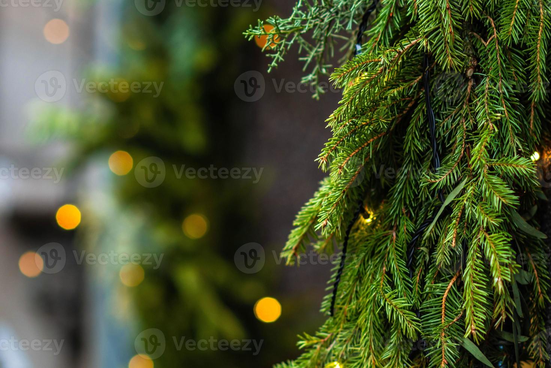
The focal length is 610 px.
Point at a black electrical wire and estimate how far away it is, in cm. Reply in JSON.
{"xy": [441, 193], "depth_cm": 47.4}
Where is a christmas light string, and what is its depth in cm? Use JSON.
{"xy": [433, 161], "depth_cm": 48.3}
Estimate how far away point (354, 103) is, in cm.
47.4
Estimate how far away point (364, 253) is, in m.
0.510
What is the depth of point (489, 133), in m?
0.460
